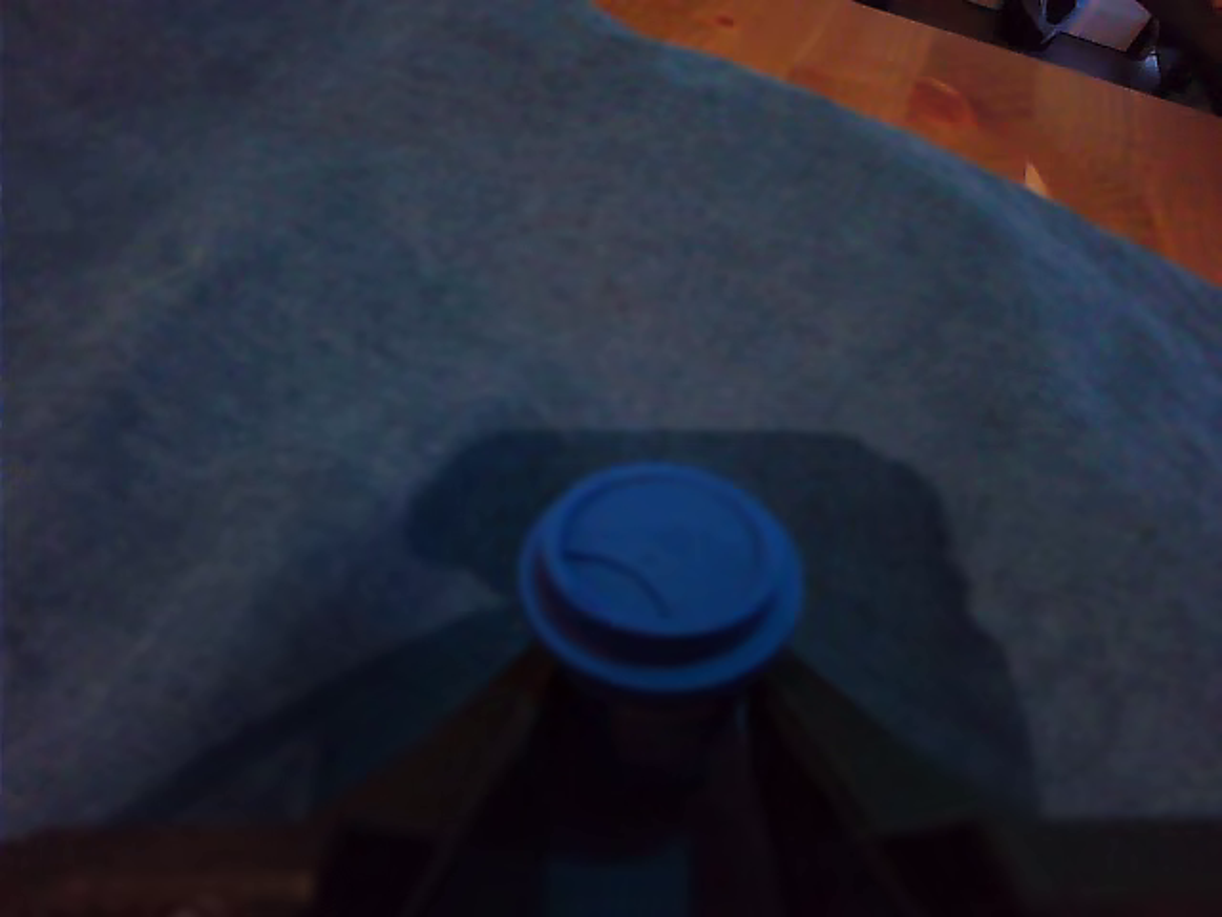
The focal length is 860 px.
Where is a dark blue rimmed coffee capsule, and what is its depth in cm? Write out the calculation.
Position in the image: (659, 572)
Endpoints: (518, 579), (804, 579)
Size in the image = 804 - 518 = 286 px
Physical size ≈ 3.4 cm
Depth = focal length × physical size / size in the image = 860 × 3.4 / 286 = 10.2 cm
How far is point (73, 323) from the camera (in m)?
0.161
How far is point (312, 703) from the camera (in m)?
0.118
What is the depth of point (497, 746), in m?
0.092
